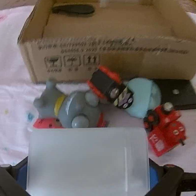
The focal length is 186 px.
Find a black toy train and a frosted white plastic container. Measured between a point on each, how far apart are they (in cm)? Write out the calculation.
Black toy train: pixel (111, 90), depth ≈ 18.3 cm
Frosted white plastic container: pixel (87, 166), depth ≈ 11.3 cm
Offset in the image plane ≈ 6.0 cm
Depth offset = 18.3 - 11.3 = 7.0 cm
Straight-line distance = √(offset in the image plane² + depth offset²) = √(6.0² + 7.0²) = 9.2 cm
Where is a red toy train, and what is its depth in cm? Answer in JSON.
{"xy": [165, 129], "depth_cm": 17.7}
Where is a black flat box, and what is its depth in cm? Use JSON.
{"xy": [180, 93], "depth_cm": 24.2}
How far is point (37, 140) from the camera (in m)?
0.121
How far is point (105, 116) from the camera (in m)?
0.231
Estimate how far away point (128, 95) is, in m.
0.198
